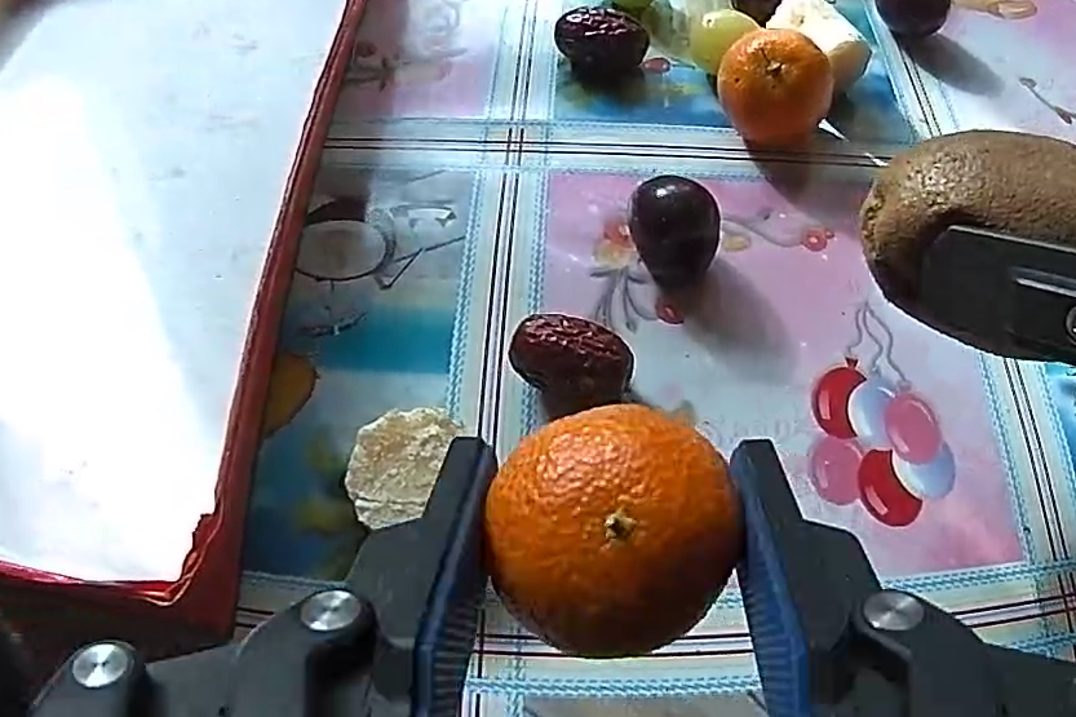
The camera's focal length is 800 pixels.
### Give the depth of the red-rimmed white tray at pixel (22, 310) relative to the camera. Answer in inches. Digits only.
7.6

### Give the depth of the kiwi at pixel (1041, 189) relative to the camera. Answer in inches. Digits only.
5.4

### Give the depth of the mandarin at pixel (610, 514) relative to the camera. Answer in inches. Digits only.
3.9

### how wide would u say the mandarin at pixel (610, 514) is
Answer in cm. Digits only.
3.5

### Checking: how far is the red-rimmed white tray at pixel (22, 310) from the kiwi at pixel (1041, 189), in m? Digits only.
0.270

